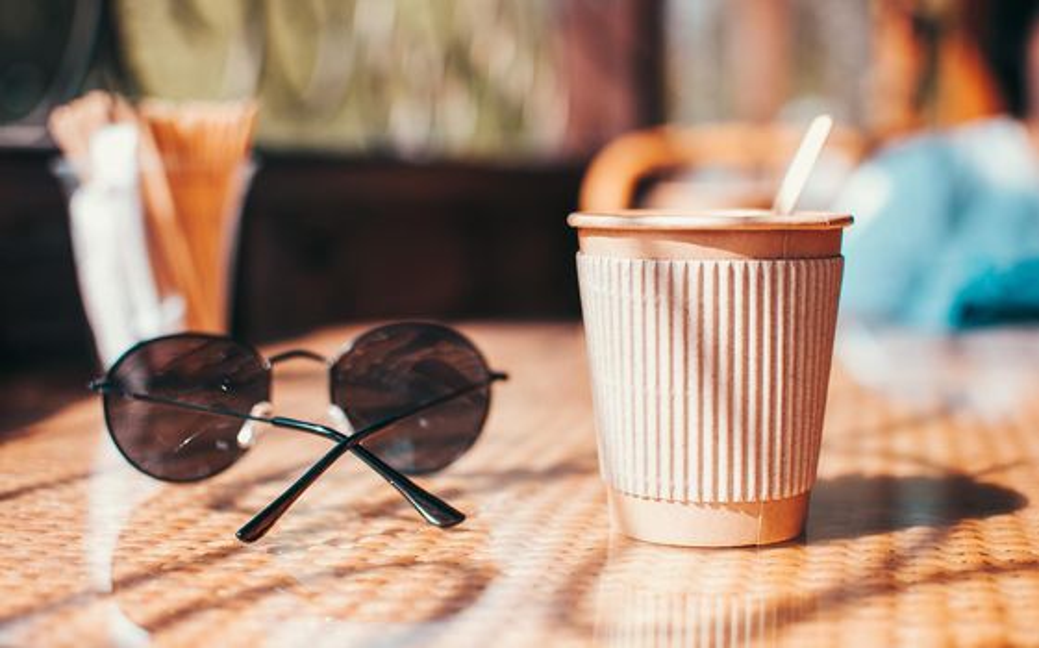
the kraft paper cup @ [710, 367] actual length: 9.9 cm.
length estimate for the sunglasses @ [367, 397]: 13.4 cm.
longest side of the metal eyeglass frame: 12.8 cm.
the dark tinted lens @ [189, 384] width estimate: 5.0 cm.
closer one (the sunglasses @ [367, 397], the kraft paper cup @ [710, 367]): The kraft paper cup.
